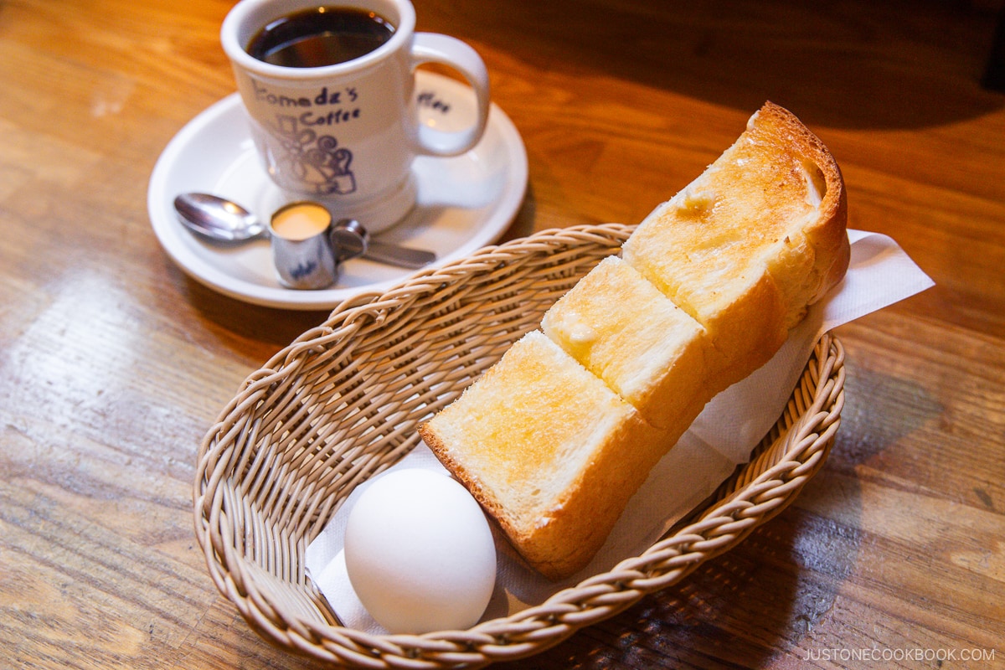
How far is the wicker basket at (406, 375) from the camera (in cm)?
45.1
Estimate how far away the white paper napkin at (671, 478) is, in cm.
45.8
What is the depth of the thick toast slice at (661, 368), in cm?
44.7
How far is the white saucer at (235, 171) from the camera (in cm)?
57.4
